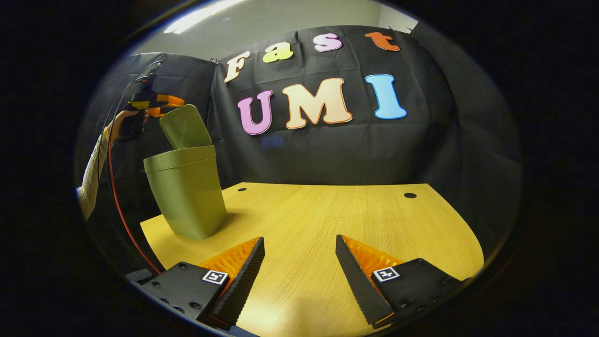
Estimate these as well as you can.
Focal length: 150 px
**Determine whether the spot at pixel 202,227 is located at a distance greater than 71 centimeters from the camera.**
No.

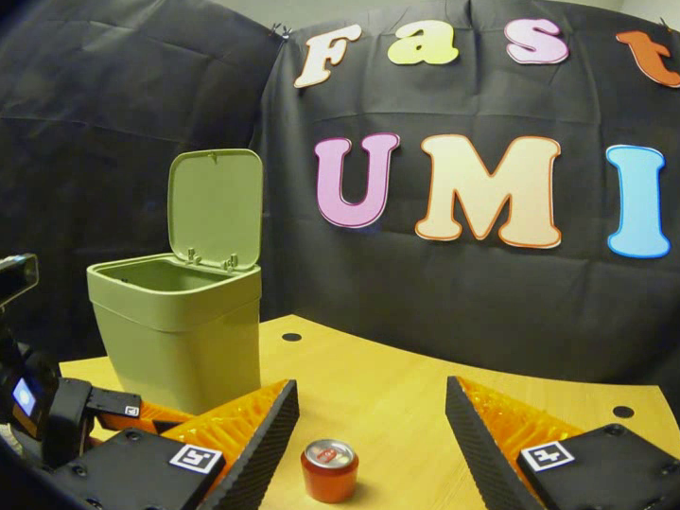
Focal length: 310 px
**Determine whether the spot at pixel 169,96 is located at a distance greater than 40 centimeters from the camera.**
Yes.

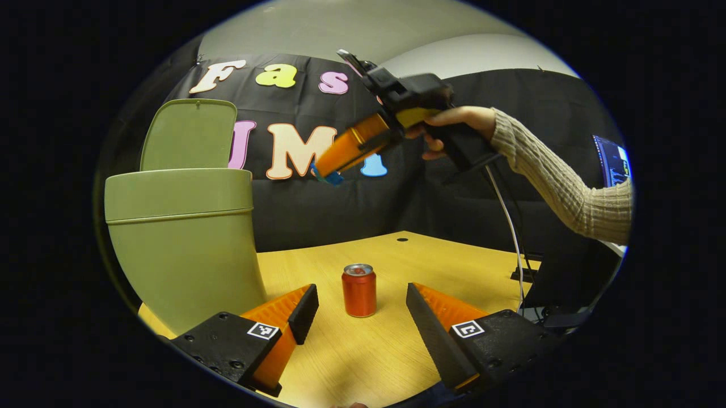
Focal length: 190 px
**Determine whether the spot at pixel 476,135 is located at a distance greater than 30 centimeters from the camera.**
No.

